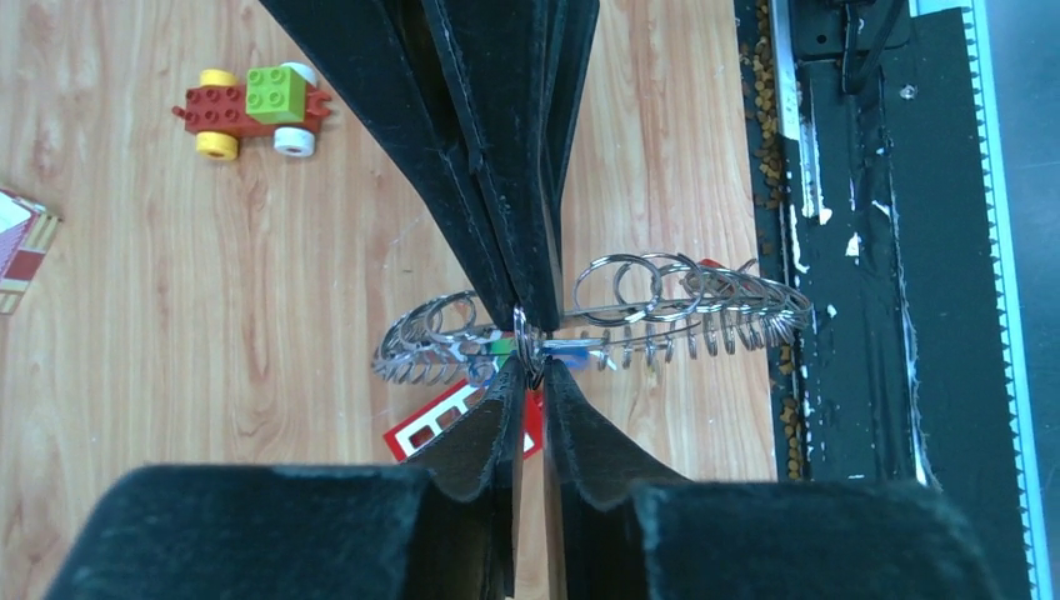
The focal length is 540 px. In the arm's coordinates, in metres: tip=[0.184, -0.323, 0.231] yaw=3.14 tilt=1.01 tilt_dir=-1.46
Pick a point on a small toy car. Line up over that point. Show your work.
Small toy car: at (233, 111)
Where the gripper would land: (594, 367)
Error right in the image: about -0.255 m
Error up in the image: about 0.180 m
Image right, in the arm's axes = (cos(yaw), sin(yaw)) = (cos(3.14), sin(3.14)) = (-1.000, 0.002)
Image up, in the arm's axes = (-sin(yaw), cos(yaw)) = (-0.002, -1.000)
Move = error right * image right + error up * image up = -0.255 * (-1.000, 0.002) + 0.180 * (-0.002, -1.000) = (0.255, -0.181) m
Target = tip + move = (0.184, -0.323) + (0.255, -0.181) = (0.439, -0.504) m
Distance to move = sqrt(0.255^2 + (-0.181)^2) = 0.313 m
Lined up to begin with (within 0.02 m)? 0.313 >= 0.02, so no
